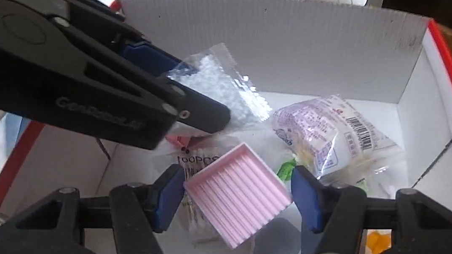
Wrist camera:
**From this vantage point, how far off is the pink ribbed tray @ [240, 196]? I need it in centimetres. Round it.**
15cm.

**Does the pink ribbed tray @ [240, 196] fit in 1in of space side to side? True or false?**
false

